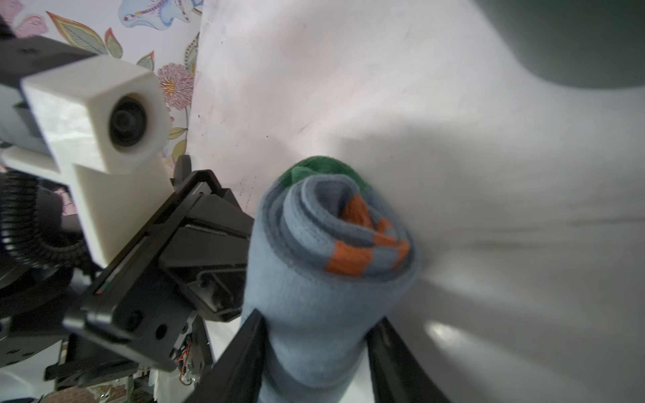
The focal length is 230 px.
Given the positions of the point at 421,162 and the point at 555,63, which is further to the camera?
the point at 421,162

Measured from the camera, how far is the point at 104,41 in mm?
433

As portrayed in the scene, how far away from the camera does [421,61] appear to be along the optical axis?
89 mm

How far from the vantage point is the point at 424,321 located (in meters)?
0.088

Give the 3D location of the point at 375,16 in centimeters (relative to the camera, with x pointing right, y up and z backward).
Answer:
(2.9, 7.8, -10.7)

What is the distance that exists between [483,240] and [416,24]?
8.2cm

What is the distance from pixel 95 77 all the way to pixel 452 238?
132 millimetres

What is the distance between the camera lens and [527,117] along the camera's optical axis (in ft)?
0.210

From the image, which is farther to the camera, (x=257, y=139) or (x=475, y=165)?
(x=257, y=139)

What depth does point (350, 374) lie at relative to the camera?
91 mm

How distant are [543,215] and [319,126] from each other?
10.5cm

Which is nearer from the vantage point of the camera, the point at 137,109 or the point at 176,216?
the point at 137,109

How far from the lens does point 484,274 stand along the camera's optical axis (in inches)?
2.87

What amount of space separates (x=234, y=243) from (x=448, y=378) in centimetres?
10.3

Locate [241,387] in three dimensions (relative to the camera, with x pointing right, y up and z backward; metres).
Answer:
(-0.021, -0.054, -0.065)

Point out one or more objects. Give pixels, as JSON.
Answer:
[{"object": "socks", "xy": [314, 296]}]

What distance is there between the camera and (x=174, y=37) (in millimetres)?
491

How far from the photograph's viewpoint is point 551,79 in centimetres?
6.1
